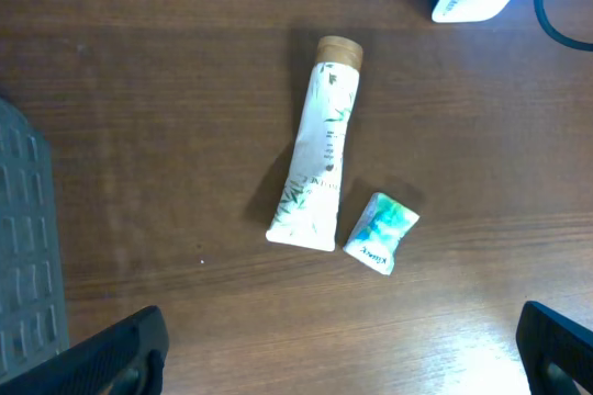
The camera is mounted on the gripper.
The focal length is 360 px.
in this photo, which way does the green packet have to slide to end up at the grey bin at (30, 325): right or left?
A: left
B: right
A

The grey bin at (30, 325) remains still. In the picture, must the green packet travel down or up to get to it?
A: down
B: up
A

